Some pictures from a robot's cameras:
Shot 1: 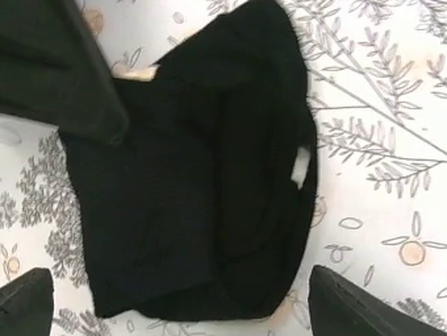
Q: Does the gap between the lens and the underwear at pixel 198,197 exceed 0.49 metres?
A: Nope
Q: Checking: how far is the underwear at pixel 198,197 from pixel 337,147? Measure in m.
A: 0.060
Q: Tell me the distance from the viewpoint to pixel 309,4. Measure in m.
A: 0.229
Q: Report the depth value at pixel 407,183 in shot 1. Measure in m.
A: 0.207
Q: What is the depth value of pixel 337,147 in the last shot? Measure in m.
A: 0.217
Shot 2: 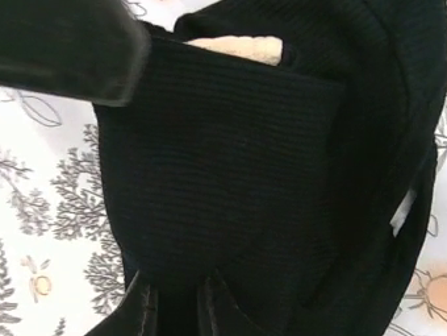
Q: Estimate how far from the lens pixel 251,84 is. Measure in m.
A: 0.124
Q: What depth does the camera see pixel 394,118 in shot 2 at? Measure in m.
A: 0.137
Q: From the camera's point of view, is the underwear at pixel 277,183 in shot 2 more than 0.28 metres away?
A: Nope
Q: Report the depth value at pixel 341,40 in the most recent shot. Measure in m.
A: 0.141
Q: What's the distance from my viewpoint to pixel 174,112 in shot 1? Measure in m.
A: 0.206
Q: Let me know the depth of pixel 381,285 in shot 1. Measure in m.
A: 0.204
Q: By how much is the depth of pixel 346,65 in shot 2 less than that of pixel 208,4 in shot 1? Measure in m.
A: 0.103
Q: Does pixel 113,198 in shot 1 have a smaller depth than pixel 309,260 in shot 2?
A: Nope
